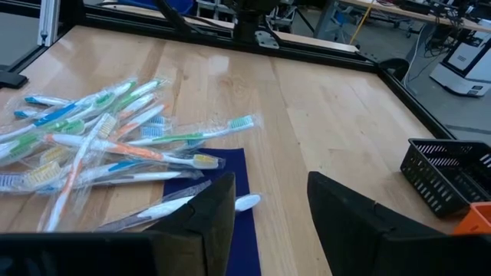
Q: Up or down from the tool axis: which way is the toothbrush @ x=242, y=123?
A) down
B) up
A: A
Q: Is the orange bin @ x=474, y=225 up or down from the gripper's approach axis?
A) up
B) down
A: B
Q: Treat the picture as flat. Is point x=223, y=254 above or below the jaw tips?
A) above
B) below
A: B
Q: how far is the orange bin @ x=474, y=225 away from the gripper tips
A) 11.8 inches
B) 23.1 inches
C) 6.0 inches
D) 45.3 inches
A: A
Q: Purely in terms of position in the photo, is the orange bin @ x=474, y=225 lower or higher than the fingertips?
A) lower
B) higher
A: A
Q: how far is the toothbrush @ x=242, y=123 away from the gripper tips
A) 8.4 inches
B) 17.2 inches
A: A
